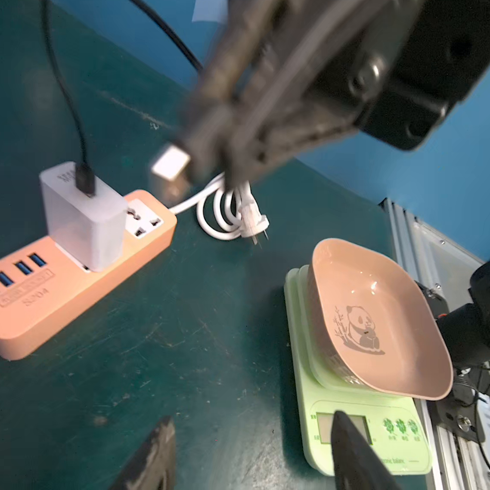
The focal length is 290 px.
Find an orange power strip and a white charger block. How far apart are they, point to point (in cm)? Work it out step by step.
Orange power strip: at (60, 287), depth ≈ 18.9 cm
White charger block: at (82, 215), depth ≈ 17.7 cm
Difference across the image ≈ 4.8 cm
Depth difference = 18.9 - 17.7 = 1.2 cm
Distance = √(difference across the image² + depth difference²) = √(4.8² + 1.2²) = 4.9 cm
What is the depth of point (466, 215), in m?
0.561
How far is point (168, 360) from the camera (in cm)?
22.3
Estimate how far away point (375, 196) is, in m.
0.571
